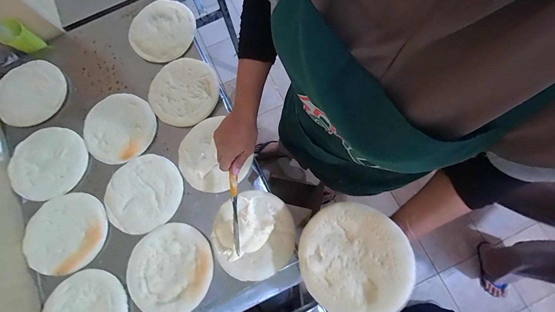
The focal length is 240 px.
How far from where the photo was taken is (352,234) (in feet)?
1.503

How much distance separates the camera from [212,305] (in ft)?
1.862

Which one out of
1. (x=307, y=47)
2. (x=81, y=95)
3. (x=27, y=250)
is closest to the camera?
(x=307, y=47)

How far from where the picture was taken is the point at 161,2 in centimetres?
74.9

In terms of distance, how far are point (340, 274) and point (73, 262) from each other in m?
0.624

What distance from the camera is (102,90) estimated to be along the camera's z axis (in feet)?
2.316

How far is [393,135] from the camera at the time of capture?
22.4 centimetres

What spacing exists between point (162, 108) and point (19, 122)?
0.395m

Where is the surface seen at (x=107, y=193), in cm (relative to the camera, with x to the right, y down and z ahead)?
(-43.9, 9.7, 62.2)

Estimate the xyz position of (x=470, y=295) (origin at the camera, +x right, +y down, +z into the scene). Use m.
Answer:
(0.944, 0.684, 1.175)

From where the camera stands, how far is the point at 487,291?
3.881 feet

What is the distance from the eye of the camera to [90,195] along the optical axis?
2.087 ft

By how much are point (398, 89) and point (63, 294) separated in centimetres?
80.0

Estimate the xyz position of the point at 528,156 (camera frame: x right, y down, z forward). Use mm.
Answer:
(182, 0, 174)

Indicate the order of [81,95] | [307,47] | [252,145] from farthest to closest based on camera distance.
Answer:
[81,95], [252,145], [307,47]

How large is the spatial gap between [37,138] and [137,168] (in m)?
0.298

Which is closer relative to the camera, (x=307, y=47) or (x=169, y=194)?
(x=307, y=47)

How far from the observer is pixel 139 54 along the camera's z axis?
712 mm

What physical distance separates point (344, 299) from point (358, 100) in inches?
14.82

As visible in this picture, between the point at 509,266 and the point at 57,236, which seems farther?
the point at 509,266

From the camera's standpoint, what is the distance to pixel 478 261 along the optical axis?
4.099 feet

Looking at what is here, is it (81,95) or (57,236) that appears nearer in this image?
(57,236)

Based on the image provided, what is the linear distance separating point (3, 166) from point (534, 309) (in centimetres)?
219.4
